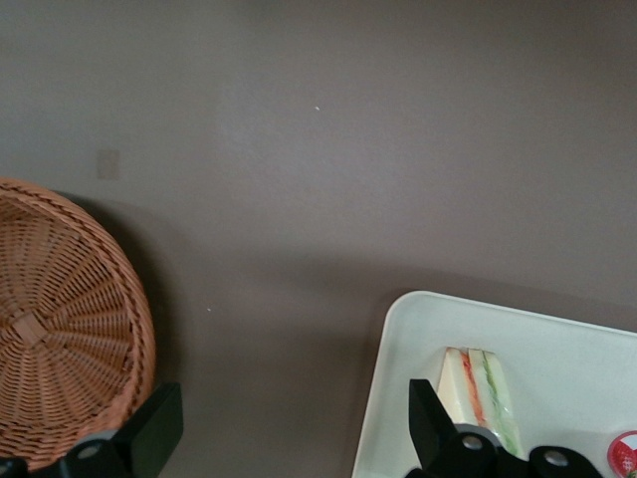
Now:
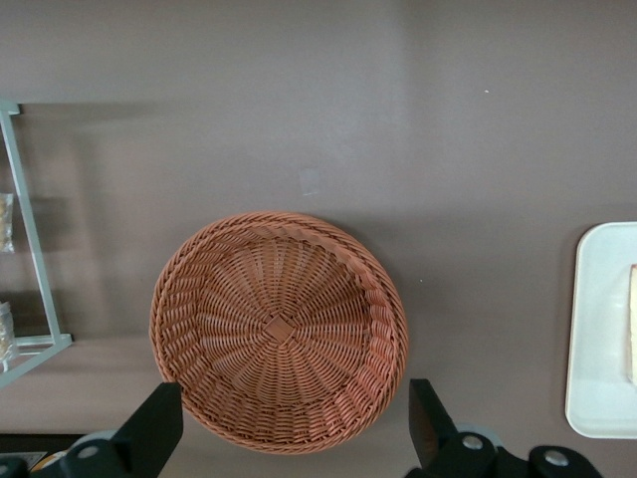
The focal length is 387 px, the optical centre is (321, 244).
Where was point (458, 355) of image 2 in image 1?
[237, 409]
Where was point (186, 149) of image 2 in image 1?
out of view
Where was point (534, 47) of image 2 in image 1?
[377, 73]
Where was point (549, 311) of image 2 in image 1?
[348, 381]
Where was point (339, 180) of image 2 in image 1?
[140, 171]
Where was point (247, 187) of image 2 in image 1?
[37, 155]
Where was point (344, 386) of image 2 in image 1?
[95, 416]
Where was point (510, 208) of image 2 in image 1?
[322, 249]
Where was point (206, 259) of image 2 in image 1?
out of view
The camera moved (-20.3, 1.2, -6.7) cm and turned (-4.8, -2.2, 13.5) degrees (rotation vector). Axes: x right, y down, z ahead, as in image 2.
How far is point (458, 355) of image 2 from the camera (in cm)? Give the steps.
Same point in image 1: (237, 409)
Lens distortion: small
With the camera's turn undone = (237, 409) rotated by (4.8, 2.2, -13.5) degrees = (290, 384)
Parallax in x = 290 - 458 = -168 px
Pixels from centre = 290 - 321 = -31 px
Depth = (focal length · move right - pixels from centre · move ahead) / parallax = (387 · (-20.3) - (-31) · (-6.7)) / (-168) = (-7856.1 - 207.7) / (-168) = -8063.8 / (-168) = 48.0 cm
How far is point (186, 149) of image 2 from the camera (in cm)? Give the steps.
Same point in image 1: out of view, so can't triangulate
Depth by eye ≈ 46.3 cm
